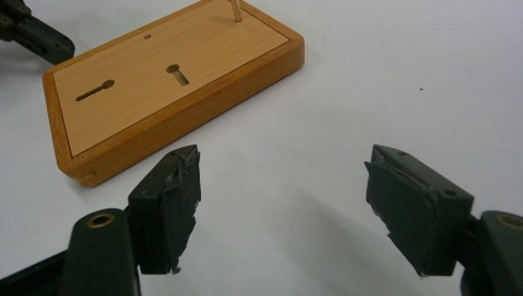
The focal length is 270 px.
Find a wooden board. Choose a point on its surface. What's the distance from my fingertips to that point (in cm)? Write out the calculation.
Where the fingertips would meet: at (282, 163), depth: about 11.2 cm
Wooden board: at (138, 90), depth: about 17.6 cm
Ahead = object depth - fingertip depth = 17.6 - 11.2 = 6.4 cm
Right of the fingertips: about -8.9 cm
Down from the fingertips: about -4.4 cm
Total distance = sqrt(ahead^2 + right^2 + down^2) = sqrt(6.4^2 + (-8.9)^2 + (-4.4)^2) = 11.8 cm
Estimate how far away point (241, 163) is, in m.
0.159
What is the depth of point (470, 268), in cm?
6.3
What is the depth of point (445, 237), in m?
0.067
